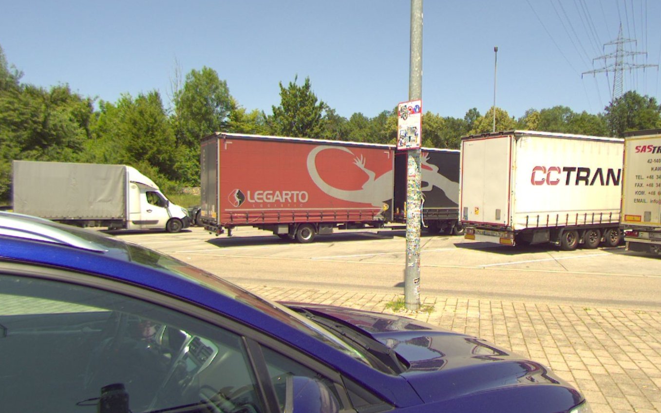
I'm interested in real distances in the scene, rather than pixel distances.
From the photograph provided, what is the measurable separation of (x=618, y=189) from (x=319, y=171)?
35.3 feet

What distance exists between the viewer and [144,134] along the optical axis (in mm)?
37685

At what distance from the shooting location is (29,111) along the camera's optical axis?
121 feet

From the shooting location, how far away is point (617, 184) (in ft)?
51.3

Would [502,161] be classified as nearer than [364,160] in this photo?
Yes

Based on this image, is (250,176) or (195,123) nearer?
(250,176)

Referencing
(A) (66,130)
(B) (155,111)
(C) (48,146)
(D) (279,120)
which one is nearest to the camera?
(C) (48,146)

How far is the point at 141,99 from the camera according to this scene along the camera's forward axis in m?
38.7

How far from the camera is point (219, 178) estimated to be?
57.5 feet

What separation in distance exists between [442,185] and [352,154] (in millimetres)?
5134

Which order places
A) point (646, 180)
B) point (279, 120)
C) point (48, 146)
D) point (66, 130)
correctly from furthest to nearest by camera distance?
point (279, 120), point (66, 130), point (48, 146), point (646, 180)

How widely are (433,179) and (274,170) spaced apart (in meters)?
7.89

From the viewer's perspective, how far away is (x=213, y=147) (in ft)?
57.6

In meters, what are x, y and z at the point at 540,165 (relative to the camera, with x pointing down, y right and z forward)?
(-1.35, 7.23, 16.23)

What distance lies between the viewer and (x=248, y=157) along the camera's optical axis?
58.9 ft

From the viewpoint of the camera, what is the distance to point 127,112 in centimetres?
3776

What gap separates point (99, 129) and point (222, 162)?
32032 mm

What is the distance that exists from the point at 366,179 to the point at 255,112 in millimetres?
27795

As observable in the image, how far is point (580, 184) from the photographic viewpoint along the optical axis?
1734cm

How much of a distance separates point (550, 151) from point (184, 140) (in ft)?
120

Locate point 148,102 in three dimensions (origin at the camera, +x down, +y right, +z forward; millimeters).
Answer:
(-9035, -16459, 44326)

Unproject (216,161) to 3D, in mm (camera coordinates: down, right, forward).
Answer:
(-1537, -4084, 17492)

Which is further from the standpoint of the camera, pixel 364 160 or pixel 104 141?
pixel 104 141
